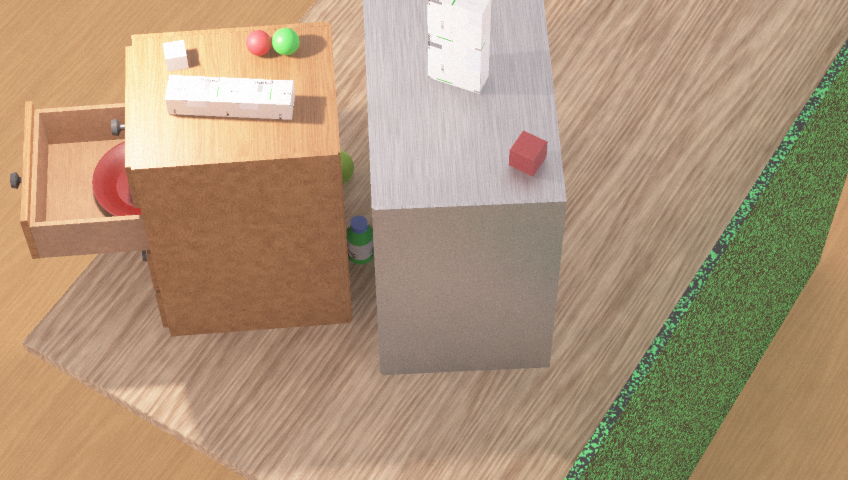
> The cube @ 528,153 — depth in centimetres? Answer in JSON.
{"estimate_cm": 274}
> Measure the cube @ 528,153 to the ball @ 285,41, straight line. In centimetres, please. Answer in JSON.
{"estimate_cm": 43}
> Camera distance of the box @ 230,97 in centimetres? Answer in JSON.
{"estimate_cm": 281}
> Tell me the distance from the viewpoint to the point at 237,199. In centimetres, please. Answer in JSON.
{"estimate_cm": 287}
> How far would I have to move to get from the bottle @ 360,240 to the point at 379,250 in a straight line in centimetres? Answer in JSON.
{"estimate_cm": 39}
> Is the bottle @ 360,240 more than 500 centimetres from where the picture was taken? Answer in JSON.
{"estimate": false}
> Say the depth of the ball @ 285,41. In centimetres, please. Answer in JSON.
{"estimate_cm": 287}
> At what distance from the camera does the point at 79,263 appear in centimetres? Answer in JSON.
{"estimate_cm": 438}
